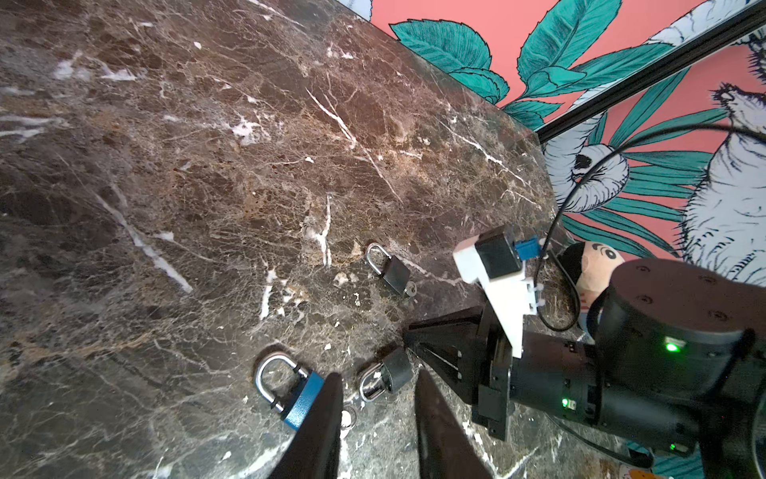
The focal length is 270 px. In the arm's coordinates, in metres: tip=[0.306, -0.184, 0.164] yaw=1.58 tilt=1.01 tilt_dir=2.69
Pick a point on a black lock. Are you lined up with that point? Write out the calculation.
Black lock: pixel (395, 273)
Spot straight below the gripper: (260, 369)
Offset right in the picture ≈ 0.126 m
Offset up in the picture ≈ 0.085 m
Picture right, in the arm's axes = (cos(yaw), sin(yaw)) = (cos(1.58), sin(1.58)) = (-0.009, 1.000)
Picture up, in the arm's axes = (-sin(yaw), cos(yaw)) = (-1.000, -0.009)
Move = offset right × picture right + offset up × picture up = 0.126 × (-0.009, 1.000) + 0.085 × (-1.000, -0.009) = (-0.086, 0.125) m
Target = tip + move = (0.306, -0.184) + (-0.086, 0.125) = (0.220, -0.059) m
Distance to move = √((-0.086)² + 0.125²) = 0.152 m
Lined up (within 0.02 m)? 0.152 ≥ 0.02, so no
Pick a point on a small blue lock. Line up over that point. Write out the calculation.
Small blue lock: pixel (293, 413)
Spot straight below the gripper: (260, 369)
Offset right in the picture ≈ 0.027 m
Offset up in the picture ≈ -0.028 m
Picture right, in the arm's axes = (cos(yaw), sin(yaw)) = (cos(1.58), sin(1.58)) = (-0.009, 1.000)
Picture up, in the arm's axes = (-sin(yaw), cos(yaw)) = (-1.000, -0.009)
Move = offset right × picture right + offset up × picture up = 0.027 × (-0.009, 1.000) + (-0.028) × (-1.000, -0.009) = (0.028, 0.027) m
Target = tip + move = (0.306, -0.184) + (0.028, 0.027) = (0.334, -0.157) m
Distance to move = √(0.028² + 0.027²) = 0.039 m
Lined up already (within 0.02 m)? 0.039 ≥ 0.02, so no
